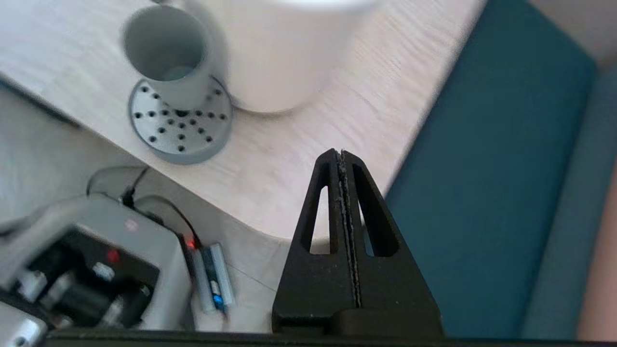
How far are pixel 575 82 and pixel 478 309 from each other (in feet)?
2.840

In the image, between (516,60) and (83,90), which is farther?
(516,60)

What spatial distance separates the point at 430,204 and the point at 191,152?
0.671 metres

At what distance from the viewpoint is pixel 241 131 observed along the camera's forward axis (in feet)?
1.489

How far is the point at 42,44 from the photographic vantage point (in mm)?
418

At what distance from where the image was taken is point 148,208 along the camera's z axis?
3.655 ft

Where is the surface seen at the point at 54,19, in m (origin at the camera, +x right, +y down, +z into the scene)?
(-0.344, -0.211, 0.429)

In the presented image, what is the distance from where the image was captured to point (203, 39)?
30.4cm

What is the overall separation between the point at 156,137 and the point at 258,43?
177 millimetres

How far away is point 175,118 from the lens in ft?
1.281

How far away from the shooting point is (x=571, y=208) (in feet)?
3.043

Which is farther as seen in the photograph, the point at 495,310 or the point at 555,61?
the point at 555,61

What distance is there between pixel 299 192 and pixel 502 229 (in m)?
0.719

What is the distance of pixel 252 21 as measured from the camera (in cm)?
27.2

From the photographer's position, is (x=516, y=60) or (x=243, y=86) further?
(x=516, y=60)

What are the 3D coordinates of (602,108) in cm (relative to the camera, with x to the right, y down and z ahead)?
(97.0, -21.2, 101.7)

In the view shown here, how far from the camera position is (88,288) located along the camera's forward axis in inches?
32.25
